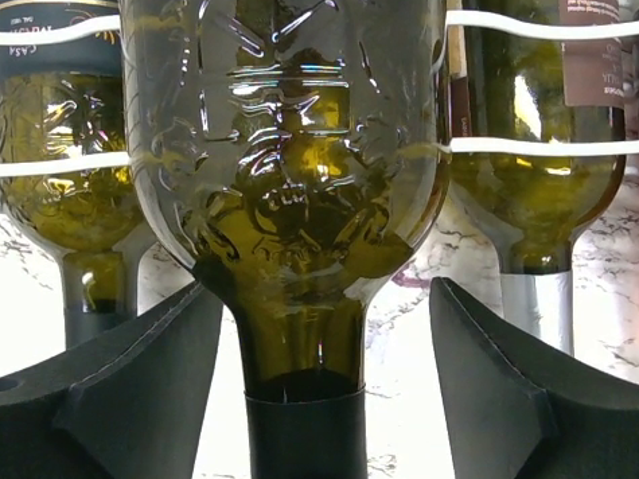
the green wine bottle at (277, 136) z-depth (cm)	9.4
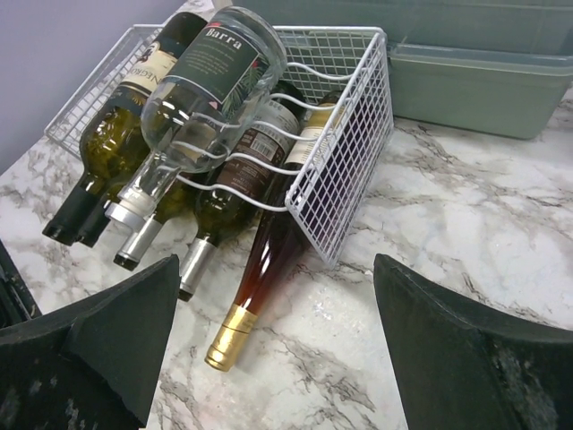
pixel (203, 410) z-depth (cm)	36.0
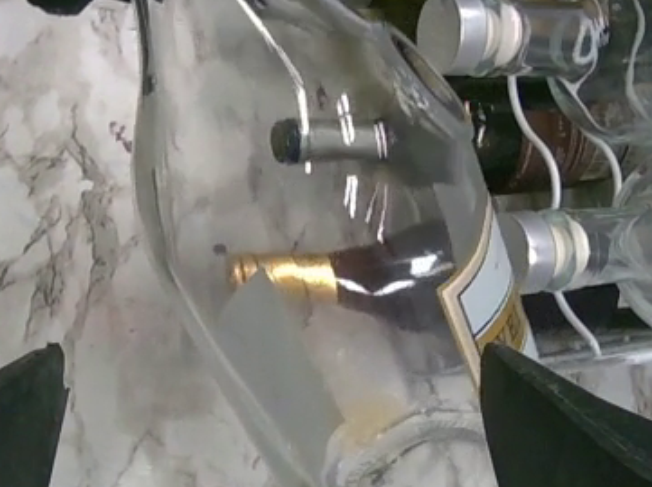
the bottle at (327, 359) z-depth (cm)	17.1
